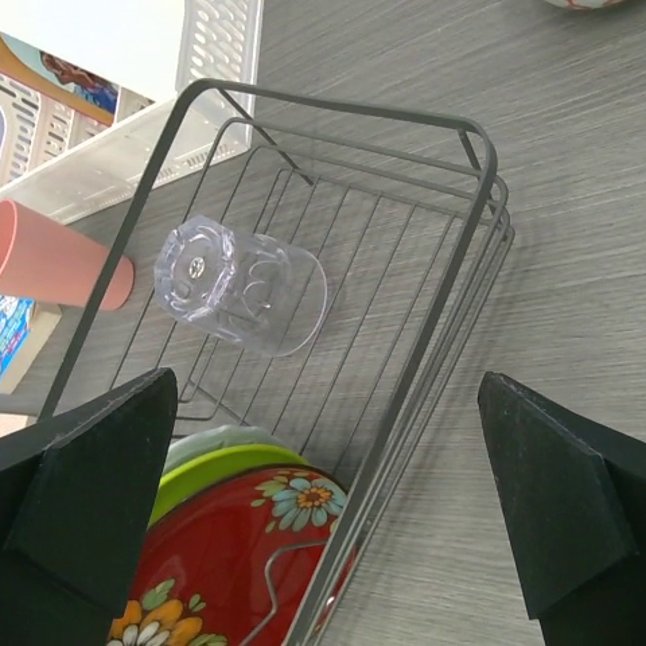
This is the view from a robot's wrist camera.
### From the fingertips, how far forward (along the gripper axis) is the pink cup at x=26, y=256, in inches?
The along-axis distance from the fingertips to the pink cup at x=26, y=256 works out to 9.7 inches.

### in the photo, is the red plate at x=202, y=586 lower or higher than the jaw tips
The red plate at x=202, y=586 is lower in the photo.

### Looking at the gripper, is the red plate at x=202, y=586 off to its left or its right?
To center on the red plate at x=202, y=586, the arm must translate left.

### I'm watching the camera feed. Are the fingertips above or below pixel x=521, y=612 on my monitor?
In the photo, the fingertips are above pixel x=521, y=612.

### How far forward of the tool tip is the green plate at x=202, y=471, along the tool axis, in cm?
The green plate at x=202, y=471 lies ahead of the gripper tips, along the gripper axis, by 3.1 centimetres.

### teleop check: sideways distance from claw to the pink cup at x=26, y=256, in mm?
The horizontal offset in the image from the tool tip to the pink cup at x=26, y=256 is 261 millimetres left.

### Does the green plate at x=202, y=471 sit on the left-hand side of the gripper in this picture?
Yes.

